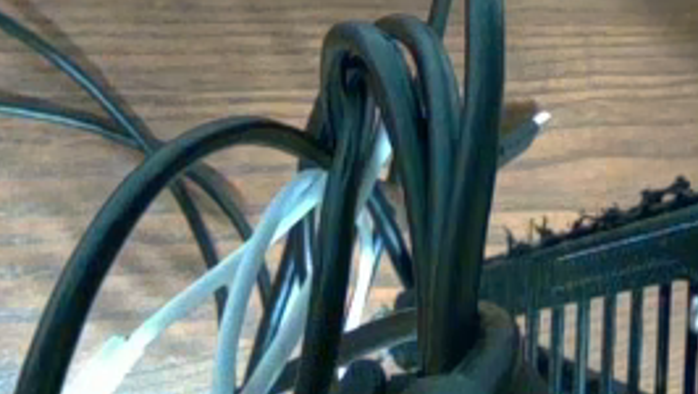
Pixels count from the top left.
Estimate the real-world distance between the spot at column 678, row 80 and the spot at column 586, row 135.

about 6.5 centimeters

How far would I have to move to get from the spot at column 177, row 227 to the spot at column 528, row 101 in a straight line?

about 16.0 centimeters

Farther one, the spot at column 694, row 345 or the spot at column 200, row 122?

the spot at column 200, row 122

